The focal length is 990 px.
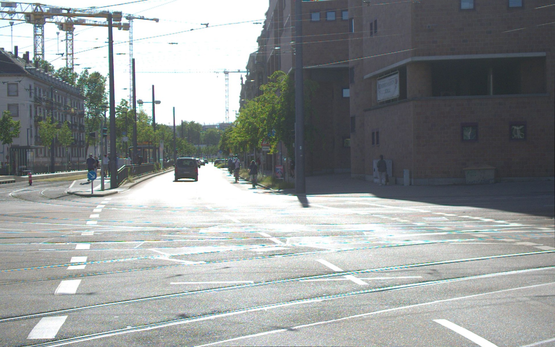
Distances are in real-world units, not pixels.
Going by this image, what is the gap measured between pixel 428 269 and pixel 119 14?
44.9 meters

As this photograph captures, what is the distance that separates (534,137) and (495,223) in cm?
2951

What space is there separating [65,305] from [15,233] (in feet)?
36.8

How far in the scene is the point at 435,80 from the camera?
171 ft

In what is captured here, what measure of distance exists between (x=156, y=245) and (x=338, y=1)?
198 feet

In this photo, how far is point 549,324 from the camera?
8764 millimetres

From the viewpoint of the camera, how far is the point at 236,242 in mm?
18432

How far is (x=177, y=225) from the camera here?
22845 mm

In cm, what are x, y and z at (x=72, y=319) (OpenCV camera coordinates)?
(-206, 151, 1004)

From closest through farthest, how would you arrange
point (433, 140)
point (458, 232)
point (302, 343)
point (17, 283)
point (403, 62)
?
point (302, 343)
point (17, 283)
point (458, 232)
point (433, 140)
point (403, 62)

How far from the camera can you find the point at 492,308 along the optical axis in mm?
9812

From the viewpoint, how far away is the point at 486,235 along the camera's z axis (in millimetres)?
18490

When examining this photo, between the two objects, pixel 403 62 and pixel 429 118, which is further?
pixel 403 62

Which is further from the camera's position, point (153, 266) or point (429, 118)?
point (429, 118)

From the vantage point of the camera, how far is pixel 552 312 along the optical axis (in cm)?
942

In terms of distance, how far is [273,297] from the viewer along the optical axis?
11249mm

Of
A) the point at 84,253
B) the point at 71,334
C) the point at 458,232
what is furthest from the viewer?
the point at 458,232

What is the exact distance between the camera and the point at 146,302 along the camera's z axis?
440 inches

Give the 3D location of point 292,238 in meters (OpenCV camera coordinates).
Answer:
(0.33, 1.31, 19.13)

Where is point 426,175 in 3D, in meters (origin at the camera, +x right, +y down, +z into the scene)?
(7.76, 0.28, 50.90)

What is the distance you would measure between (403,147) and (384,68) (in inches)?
259

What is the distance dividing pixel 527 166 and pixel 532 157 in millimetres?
532

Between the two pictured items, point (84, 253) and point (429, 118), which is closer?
point (84, 253)
